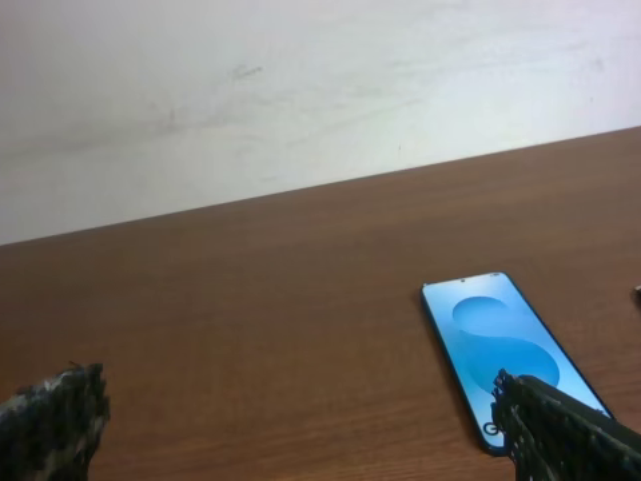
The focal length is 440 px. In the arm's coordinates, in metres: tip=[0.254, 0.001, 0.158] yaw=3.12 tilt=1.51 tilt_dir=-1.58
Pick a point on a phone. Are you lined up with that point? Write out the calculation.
Phone: at (497, 338)
Spot straight below the gripper: below the picture
Error right in the picture ≈ 0.107 m
Error up in the picture ≈ 0.169 m
Picture right, in the arm's axes = (cos(yaw), sin(yaw)) = (cos(3.12), sin(3.12)) = (-1.000, 0.022)
Picture up, in the arm's axes = (-sin(yaw), cos(yaw)) = (-0.022, -1.000)
Move = error right * picture right + error up * picture up = 0.107 * (-1.000, 0.022) + 0.169 * (-0.022, -1.000) = (-0.111, -0.167) m
New position = tip + move = (0.254, 0.001) + (-0.111, -0.167) = (0.143, -0.166) m
Length of the move = sqrt((-0.111)^2 + (-0.167)^2) = 0.201 m
Lined up (within 0.02 m)? 0.201 >= 0.02, so no
